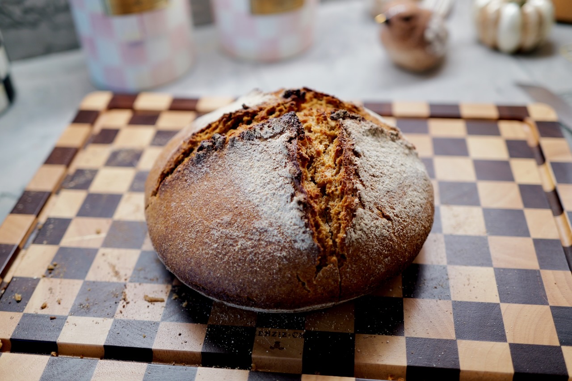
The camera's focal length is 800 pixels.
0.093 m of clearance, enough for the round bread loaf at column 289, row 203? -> No.
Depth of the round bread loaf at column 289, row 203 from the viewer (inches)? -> ~23.0 in.
